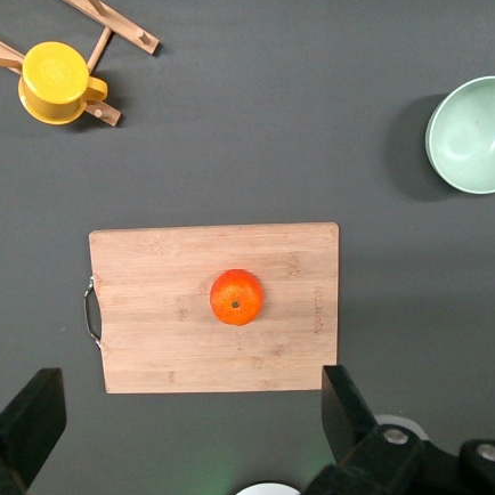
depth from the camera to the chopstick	Not in frame.
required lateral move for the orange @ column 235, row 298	Right.
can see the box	No.
